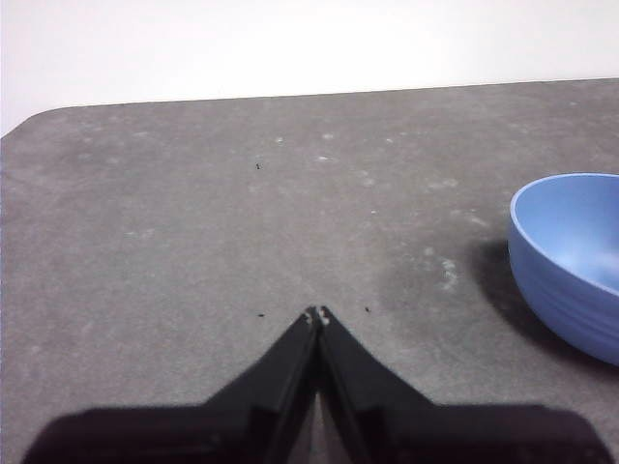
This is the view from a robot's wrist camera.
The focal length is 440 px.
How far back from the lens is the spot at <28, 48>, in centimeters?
~66.3 centimeters

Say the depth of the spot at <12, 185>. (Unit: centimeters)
~47.9 centimeters

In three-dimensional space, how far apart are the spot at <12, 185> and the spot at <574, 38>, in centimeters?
~88.2 centimeters

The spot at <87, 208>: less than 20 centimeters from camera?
no

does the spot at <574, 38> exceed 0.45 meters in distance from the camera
yes

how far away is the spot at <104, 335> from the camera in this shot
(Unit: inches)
~11.4 inches

